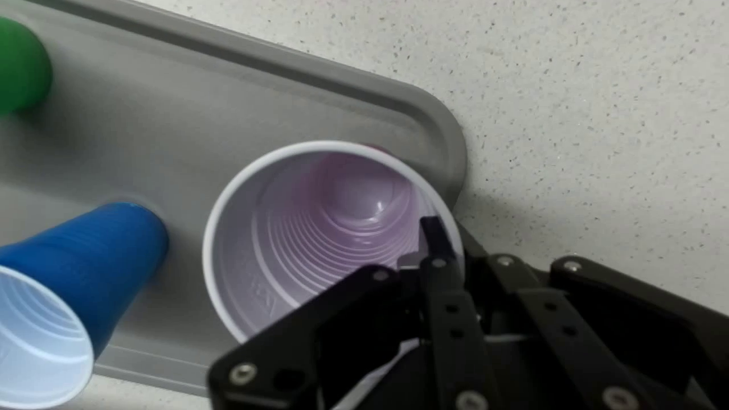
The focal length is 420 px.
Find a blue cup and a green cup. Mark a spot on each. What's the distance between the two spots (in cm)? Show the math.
Blue cup: at (109, 251), depth: about 25.0 cm
Green cup: at (23, 65), depth: about 24.9 cm
Difference in the image plane: about 12.3 cm
Depth difference = 25.0 - 24.9 = 0.1 cm
Distance = sqrt(difference in the image plane^2 + depth difference^2) = sqrt(12.3^2 + 0.1^2) = 12.3 cm
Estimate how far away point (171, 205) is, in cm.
31.1
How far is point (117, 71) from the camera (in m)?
0.274
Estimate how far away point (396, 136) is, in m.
0.290
